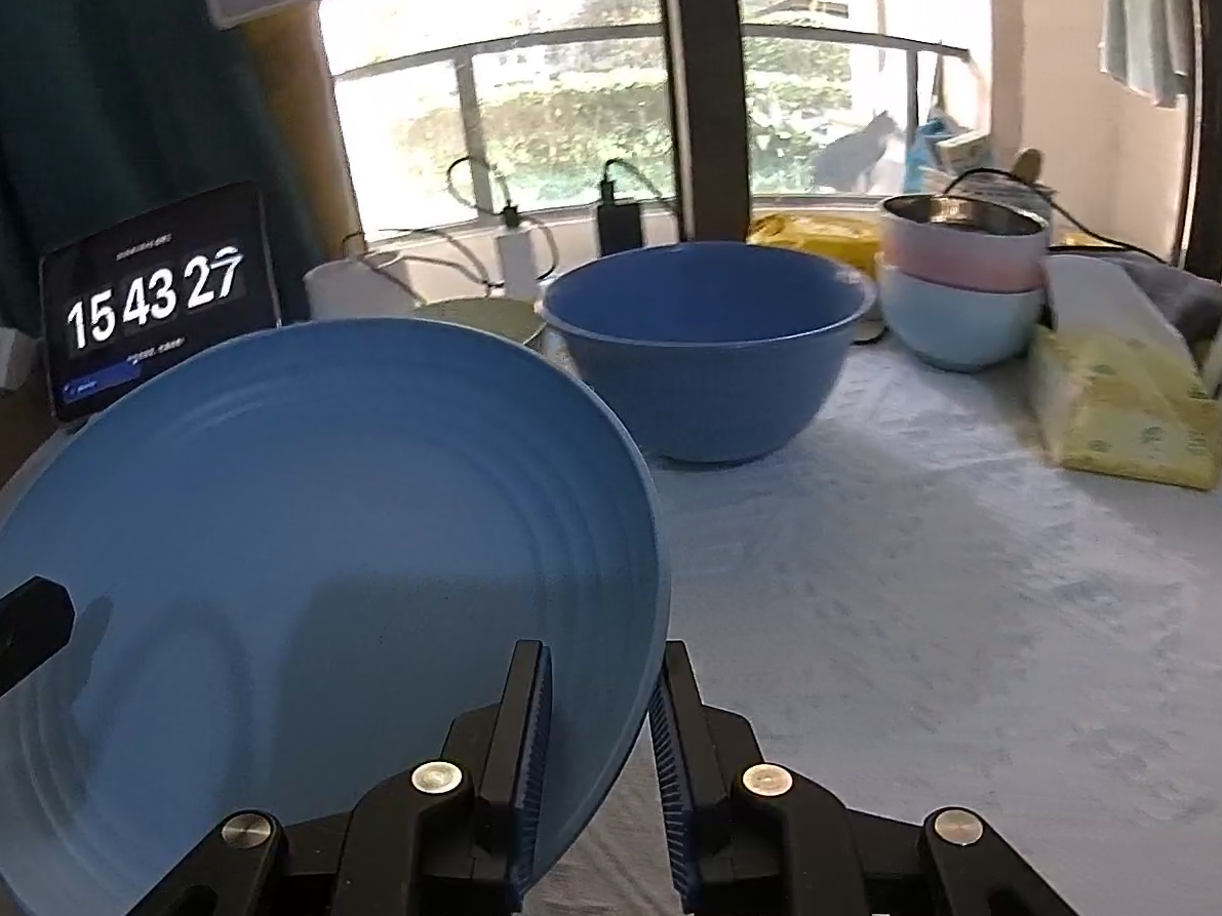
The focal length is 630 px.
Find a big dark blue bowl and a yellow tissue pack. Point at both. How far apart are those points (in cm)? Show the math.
Big dark blue bowl: at (716, 347), depth ≈ 22.9 cm
Yellow tissue pack: at (1120, 407), depth ≈ 24.1 cm
Gap in the image plane ≈ 22.6 cm
Depth gap = 24.1 − 22.9 = 1.2 cm
Straight-line distance = √(gap in the image plane² + depth gap²) = √(22.6² + 1.2²) = 22.6 cm
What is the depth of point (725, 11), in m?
0.476
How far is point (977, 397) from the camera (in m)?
0.335
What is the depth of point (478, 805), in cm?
7.4
